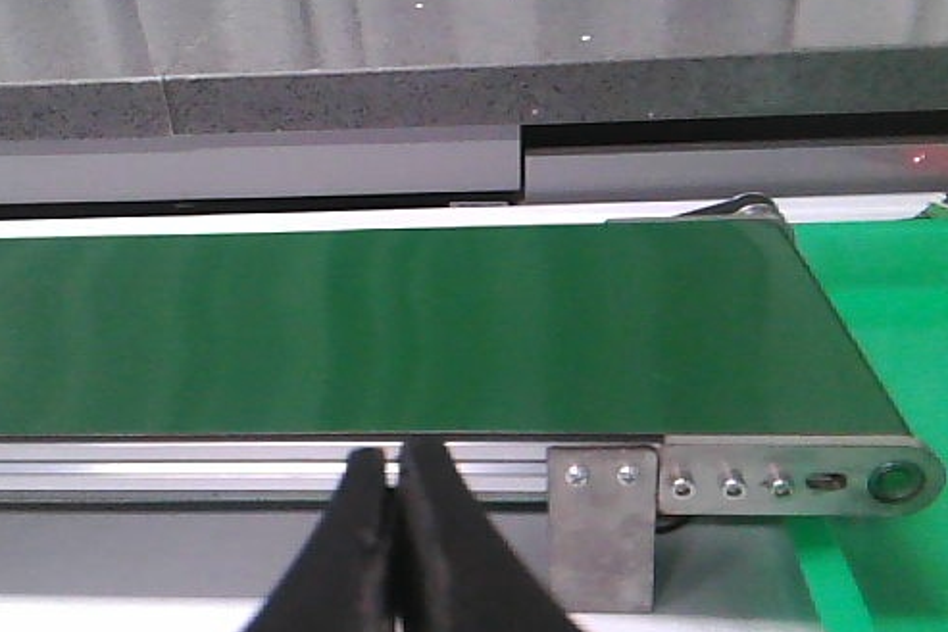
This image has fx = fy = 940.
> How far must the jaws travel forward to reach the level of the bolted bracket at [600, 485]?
15.6 cm
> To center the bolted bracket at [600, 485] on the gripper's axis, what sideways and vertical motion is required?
6.3 cm to the right, 10.1 cm down
